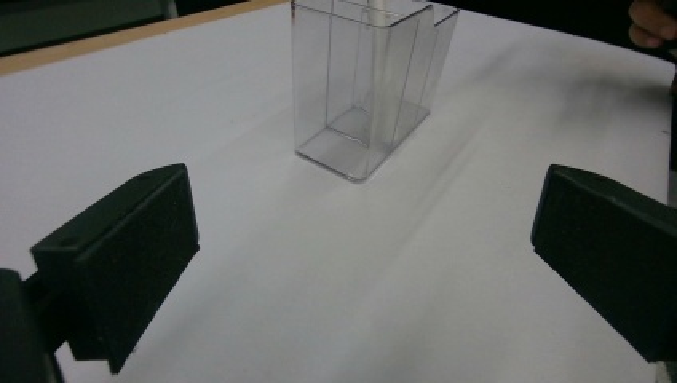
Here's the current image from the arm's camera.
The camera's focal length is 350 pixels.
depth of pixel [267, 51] 39.4 centimeters.
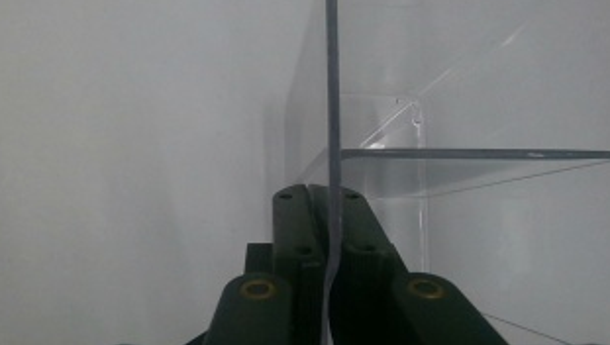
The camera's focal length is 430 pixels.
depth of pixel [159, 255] 16.7 centimeters.
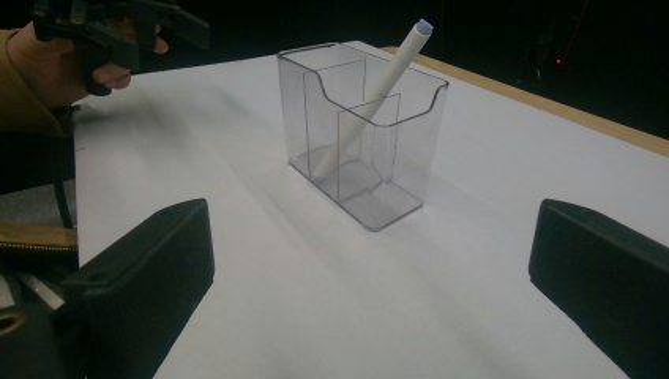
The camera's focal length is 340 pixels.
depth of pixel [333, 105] 23.0 centimeters.
